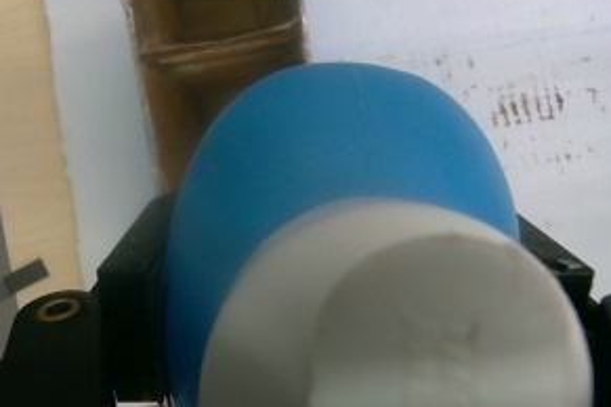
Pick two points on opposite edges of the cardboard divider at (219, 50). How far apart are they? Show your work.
True span: about 10.3 cm
Opposite edges: (140, 64), (301, 37)
Span in the image = sqrt((301 - 140)^2 + (64 - 37)^2) = 163 px
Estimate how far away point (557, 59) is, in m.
0.440
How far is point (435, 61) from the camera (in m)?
0.440
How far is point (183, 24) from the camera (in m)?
0.428
